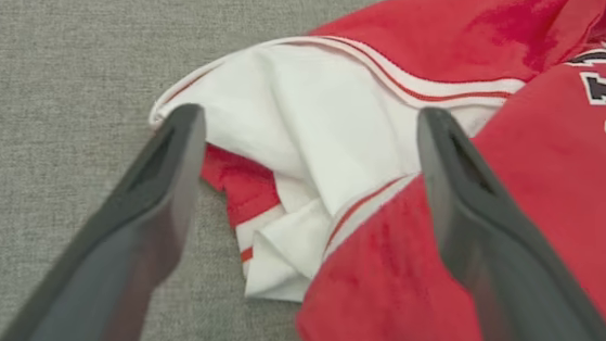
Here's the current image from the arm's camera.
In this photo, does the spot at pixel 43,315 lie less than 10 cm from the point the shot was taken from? yes
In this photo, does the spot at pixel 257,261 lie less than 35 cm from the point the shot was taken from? yes
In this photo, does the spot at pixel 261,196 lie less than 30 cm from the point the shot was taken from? yes
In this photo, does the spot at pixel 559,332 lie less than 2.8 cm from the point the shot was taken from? no
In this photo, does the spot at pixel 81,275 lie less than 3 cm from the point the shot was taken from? no
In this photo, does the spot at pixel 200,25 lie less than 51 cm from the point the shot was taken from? yes
